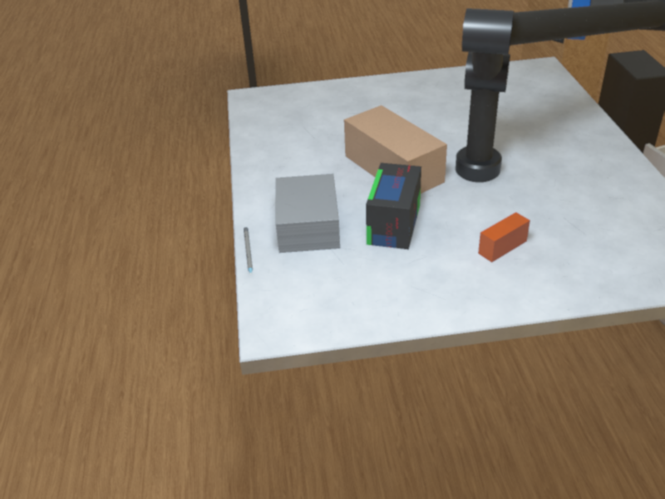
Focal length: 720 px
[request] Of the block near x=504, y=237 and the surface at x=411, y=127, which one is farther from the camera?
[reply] Looking at the surface at x=411, y=127 and the block near x=504, y=237, the one further back is the surface at x=411, y=127.
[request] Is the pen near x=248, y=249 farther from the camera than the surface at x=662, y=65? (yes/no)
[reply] no
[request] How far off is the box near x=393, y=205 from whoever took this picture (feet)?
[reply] From where the picture was taken, the box near x=393, y=205 is about 3.6 ft away.
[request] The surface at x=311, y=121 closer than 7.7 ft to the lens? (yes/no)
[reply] yes
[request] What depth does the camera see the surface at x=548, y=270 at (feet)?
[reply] The surface at x=548, y=270 lies at roughly 3.6 ft from the camera.
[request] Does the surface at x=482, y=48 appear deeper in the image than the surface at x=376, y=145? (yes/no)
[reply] no
